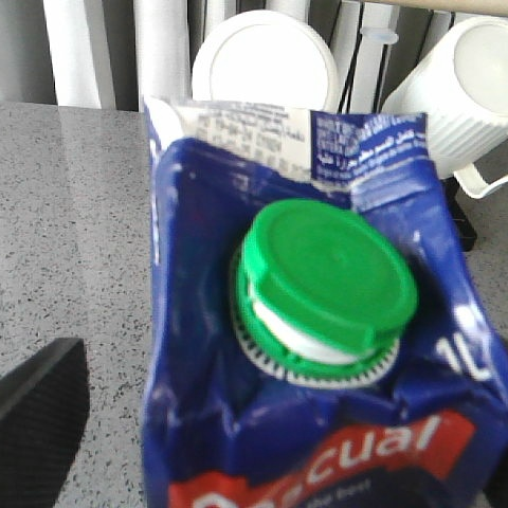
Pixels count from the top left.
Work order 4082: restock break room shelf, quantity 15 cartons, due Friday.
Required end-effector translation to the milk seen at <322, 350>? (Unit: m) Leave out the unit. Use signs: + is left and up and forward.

(-0.01, +0.03, -0.03)

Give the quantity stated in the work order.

15 cartons

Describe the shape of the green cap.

The green cap is round, like a short, flat-topped cylinder.

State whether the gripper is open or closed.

The gripper is open, with its fingers spread apart at the two sides of the view.

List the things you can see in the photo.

There is a carton with a screw cap, a white ribbed mug, a round white object and a speckled grey surface, with dark gripper fingers at the edges.

